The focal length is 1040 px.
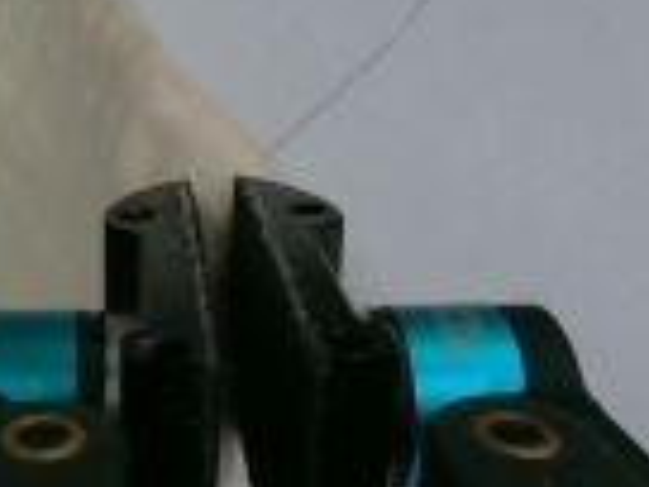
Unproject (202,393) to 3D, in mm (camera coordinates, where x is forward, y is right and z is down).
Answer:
(80, -10, 12)

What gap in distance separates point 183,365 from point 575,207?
0.465ft

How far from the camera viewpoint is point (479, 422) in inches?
3.03

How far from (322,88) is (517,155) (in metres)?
0.04

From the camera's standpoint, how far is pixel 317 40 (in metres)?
0.23

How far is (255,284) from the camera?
10.1 cm

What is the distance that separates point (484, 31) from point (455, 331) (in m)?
0.15

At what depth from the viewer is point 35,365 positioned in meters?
0.08

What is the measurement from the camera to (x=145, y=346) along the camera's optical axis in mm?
81

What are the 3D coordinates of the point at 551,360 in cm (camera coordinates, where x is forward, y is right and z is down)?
(8.9, 1.7, 0.9)

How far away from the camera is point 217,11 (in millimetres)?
231

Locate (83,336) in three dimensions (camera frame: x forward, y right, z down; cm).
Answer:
(8.7, -2.1, 0.8)

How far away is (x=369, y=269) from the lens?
0.654ft

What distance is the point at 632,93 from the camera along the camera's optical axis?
0.733ft

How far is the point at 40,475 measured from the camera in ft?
0.21
